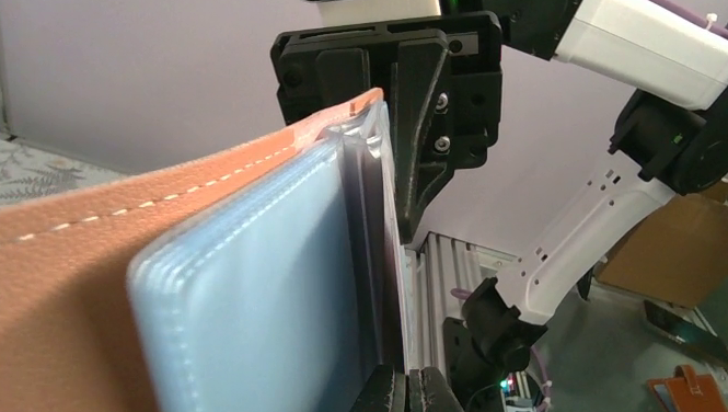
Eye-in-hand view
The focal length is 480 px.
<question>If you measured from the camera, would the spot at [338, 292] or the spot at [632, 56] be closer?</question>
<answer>Closer: the spot at [338, 292]</answer>
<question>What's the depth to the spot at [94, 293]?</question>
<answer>5.9 cm from the camera.</answer>
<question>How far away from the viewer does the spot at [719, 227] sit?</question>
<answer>Somewhere near 79.6 cm.</answer>
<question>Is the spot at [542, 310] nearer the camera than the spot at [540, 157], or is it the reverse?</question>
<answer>The spot at [542, 310] is closest.</answer>
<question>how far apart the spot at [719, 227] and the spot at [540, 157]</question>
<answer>About 36.6 cm apart.</answer>
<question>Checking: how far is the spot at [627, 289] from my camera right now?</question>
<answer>That's 87.9 cm.</answer>
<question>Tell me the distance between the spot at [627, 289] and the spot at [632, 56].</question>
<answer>Around 70.0 cm.</answer>
